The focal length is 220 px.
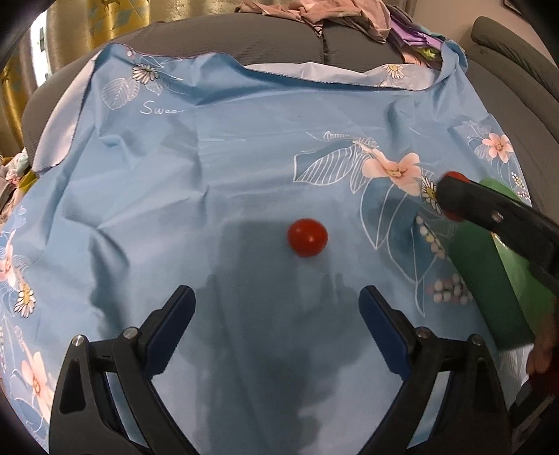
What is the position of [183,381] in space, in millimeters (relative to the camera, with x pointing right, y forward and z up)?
(-67, 109, -106)

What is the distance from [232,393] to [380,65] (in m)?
0.664

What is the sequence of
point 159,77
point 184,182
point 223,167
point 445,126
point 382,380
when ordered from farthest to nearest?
point 445,126 > point 159,77 > point 223,167 > point 184,182 > point 382,380

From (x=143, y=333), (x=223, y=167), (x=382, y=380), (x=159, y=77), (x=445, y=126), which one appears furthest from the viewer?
(x=445, y=126)

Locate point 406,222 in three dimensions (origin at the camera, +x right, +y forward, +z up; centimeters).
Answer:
(11.4, 17.1, 0.6)

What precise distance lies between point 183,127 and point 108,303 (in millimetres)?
249

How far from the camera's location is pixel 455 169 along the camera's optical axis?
11.35 inches

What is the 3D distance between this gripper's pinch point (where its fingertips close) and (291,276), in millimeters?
35

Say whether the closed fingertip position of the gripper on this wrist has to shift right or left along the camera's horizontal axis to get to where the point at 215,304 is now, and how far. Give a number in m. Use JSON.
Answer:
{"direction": "left", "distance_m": 0.048}

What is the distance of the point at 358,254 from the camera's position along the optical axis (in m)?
0.179

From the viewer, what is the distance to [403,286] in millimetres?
160

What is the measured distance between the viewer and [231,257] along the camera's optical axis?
0.551ft

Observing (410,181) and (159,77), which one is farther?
(159,77)

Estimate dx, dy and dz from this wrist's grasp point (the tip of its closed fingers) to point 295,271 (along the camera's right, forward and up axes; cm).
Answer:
(1.2, 3.6, 0.1)

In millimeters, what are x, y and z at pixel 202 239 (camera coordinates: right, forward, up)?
(-66, 173, -9)

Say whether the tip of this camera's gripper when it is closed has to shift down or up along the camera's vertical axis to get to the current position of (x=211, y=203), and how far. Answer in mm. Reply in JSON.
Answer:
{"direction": "up", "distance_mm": 56}

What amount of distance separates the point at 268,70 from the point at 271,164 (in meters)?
0.287

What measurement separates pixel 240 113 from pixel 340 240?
0.258 m

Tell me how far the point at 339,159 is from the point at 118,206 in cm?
22.4

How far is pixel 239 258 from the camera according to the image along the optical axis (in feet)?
0.553

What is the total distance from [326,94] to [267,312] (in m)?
0.427

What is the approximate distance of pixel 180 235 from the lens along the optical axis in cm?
16.9

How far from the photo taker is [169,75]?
0.825 ft

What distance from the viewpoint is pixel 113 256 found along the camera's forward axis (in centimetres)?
14.0

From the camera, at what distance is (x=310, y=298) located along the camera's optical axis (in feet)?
0.508

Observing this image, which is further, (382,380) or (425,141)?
(425,141)

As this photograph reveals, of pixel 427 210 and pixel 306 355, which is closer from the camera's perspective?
pixel 306 355
